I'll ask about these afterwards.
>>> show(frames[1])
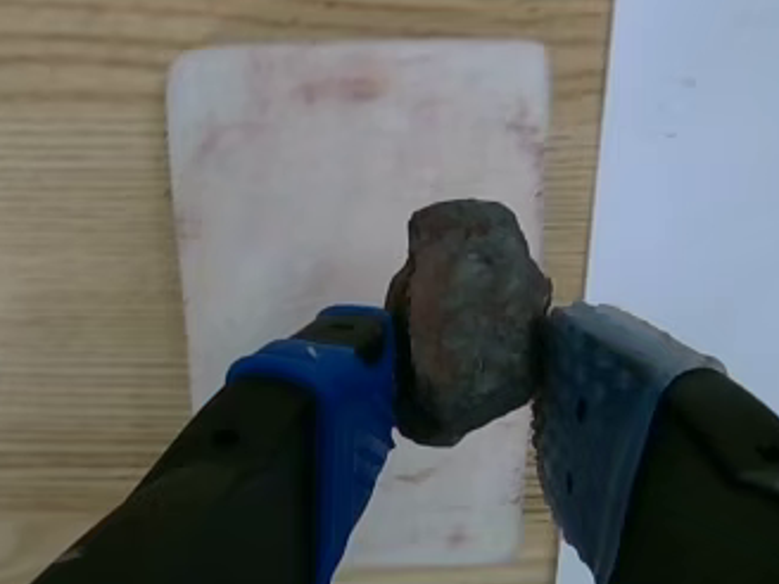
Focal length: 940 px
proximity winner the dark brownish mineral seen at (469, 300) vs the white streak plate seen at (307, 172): dark brownish mineral
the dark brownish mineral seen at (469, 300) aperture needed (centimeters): 2
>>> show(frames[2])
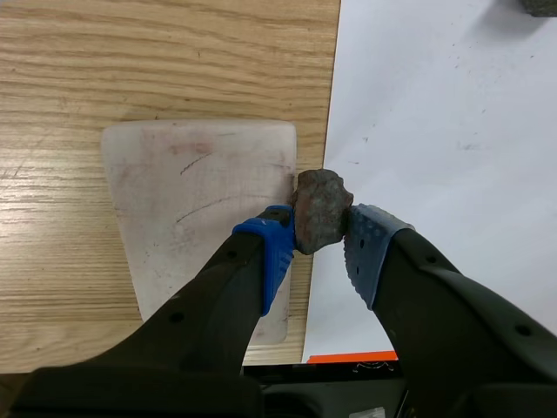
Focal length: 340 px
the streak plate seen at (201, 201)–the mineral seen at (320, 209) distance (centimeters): 4
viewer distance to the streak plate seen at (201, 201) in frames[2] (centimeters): 11
